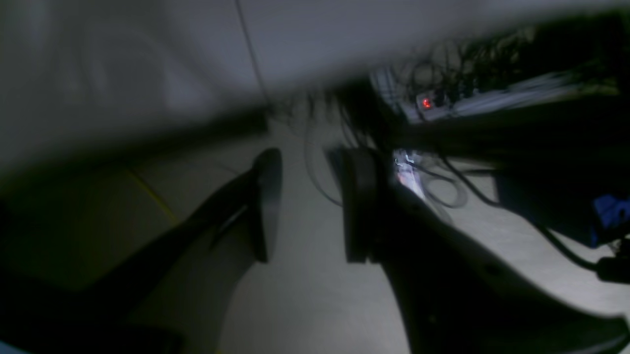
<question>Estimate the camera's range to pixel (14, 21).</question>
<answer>It's about 9.9 cm away.</answer>
